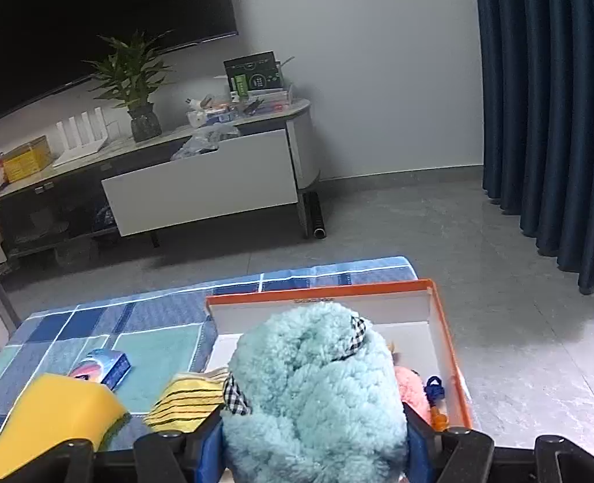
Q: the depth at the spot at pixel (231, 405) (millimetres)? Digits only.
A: 101
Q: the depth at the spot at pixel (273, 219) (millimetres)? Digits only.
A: 1645
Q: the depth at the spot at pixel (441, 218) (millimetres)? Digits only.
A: 1464
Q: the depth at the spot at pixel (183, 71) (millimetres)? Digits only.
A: 1520
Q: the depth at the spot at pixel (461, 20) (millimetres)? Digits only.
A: 1427
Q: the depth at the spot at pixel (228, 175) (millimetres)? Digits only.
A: 1273
